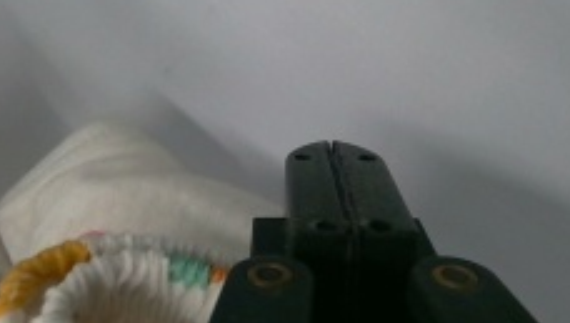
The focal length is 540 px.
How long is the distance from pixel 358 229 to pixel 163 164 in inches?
2.53

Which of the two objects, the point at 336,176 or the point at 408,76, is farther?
the point at 408,76

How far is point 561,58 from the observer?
0.111 m

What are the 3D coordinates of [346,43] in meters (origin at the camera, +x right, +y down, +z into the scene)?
(0.015, -0.028, 0.130)

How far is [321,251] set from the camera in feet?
0.238

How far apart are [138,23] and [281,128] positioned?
0.198 feet

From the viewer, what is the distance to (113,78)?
16.0cm

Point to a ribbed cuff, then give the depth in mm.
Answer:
(121, 286), 85 mm

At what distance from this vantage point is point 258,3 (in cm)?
14.4

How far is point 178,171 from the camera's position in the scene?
0.403 ft

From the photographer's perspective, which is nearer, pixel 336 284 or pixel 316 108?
pixel 336 284

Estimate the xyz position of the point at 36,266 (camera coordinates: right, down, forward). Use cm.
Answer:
(-3.8, 1.6, 8.2)

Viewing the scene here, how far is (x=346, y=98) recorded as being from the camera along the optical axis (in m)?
0.127

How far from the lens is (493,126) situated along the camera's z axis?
0.113 meters

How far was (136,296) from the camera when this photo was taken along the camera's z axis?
8.6 centimetres

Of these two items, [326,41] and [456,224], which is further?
[326,41]

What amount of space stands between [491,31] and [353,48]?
0.100 ft

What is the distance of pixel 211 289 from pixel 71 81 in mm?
106
